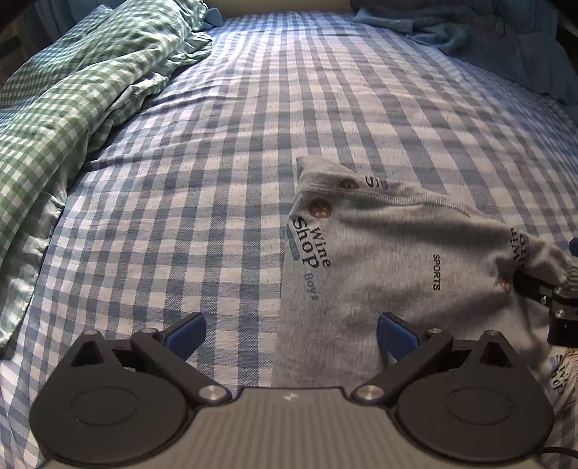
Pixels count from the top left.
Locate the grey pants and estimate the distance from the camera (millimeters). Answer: x=397, y=259, 165 mm
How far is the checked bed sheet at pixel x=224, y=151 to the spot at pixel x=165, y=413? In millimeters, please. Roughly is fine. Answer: Approximately 268 mm
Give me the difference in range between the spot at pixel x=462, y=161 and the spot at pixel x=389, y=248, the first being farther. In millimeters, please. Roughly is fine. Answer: Approximately 84 mm
